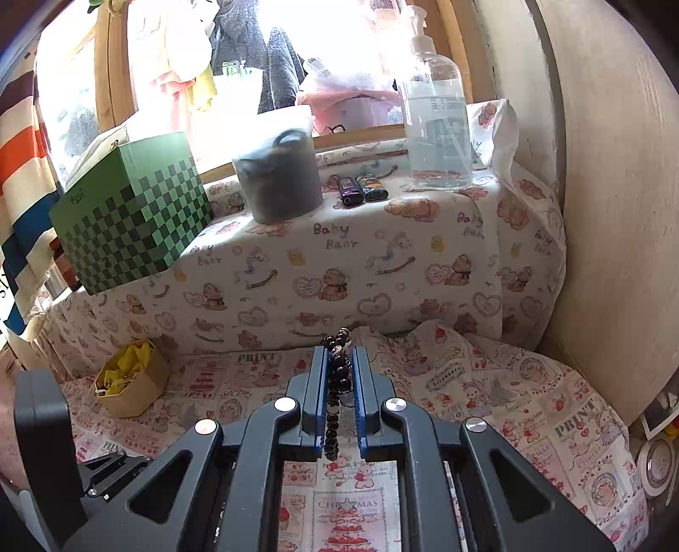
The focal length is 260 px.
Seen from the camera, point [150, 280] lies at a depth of 24.6 cm.
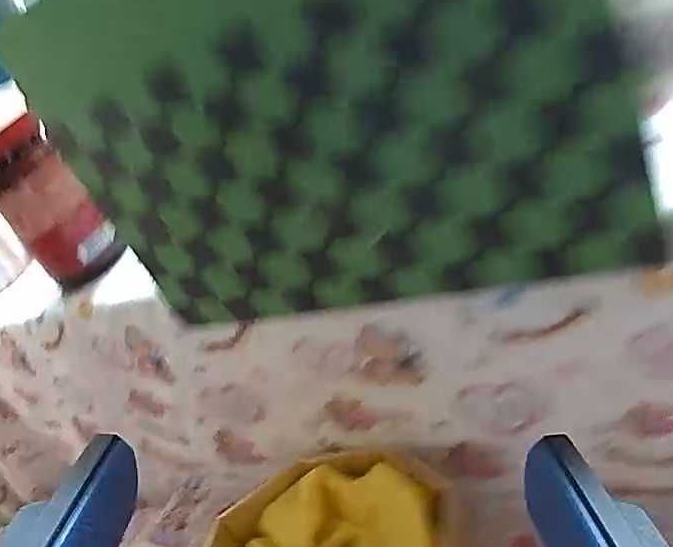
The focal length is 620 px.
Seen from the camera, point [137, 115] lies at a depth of 16.7 cm.
